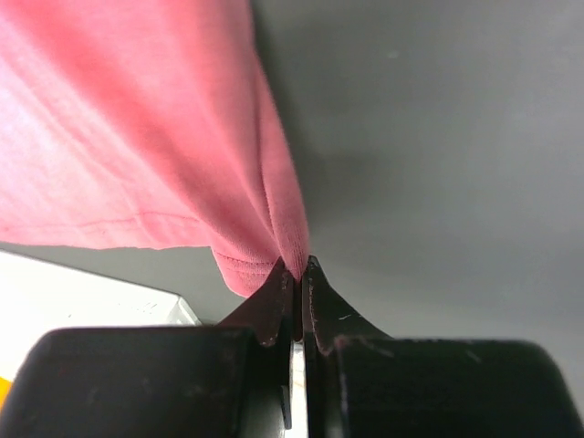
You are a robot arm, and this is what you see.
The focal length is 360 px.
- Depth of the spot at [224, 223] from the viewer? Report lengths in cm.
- The spot at [224, 223] sits about 16.4 centimeters away.
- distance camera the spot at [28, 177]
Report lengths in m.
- The spot at [28, 177] sits about 0.210 meters away.
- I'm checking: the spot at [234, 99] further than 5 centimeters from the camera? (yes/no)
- yes
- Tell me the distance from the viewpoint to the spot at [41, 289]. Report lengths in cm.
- Looks like 30.3 centimeters.
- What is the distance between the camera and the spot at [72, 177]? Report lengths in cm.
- 19.2 centimeters or so.
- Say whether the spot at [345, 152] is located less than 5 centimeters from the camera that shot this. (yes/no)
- no
